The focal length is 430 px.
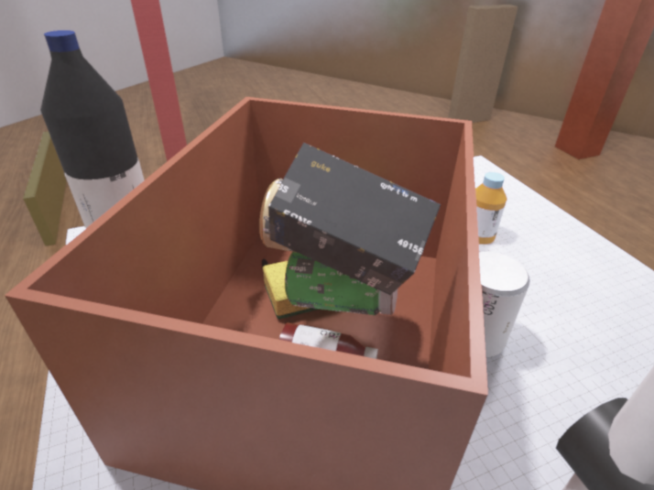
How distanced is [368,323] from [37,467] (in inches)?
14.55

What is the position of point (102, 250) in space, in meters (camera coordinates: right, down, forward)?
(-0.180, 0.004, 0.352)

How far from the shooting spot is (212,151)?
1.657ft

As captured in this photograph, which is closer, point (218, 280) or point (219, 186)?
point (219, 186)

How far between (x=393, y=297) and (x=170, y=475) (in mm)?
269

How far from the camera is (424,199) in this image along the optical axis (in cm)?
34.5

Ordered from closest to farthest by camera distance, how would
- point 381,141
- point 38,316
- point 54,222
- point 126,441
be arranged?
point 38,316, point 126,441, point 381,141, point 54,222

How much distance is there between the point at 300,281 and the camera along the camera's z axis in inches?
18.85

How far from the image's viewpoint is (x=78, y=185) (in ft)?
1.779

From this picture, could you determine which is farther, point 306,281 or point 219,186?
point 219,186

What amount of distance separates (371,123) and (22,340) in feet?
4.385

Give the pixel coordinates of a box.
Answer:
(351, 220)

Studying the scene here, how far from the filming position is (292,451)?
1.032 feet

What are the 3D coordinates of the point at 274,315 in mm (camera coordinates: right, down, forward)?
(-68, 91, 567)

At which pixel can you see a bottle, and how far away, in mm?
(88, 129), 500 mm

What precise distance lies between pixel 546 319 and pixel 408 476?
1.200ft

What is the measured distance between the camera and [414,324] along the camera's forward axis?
55.6 cm

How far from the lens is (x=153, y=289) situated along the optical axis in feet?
1.422

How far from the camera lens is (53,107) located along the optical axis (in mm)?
488
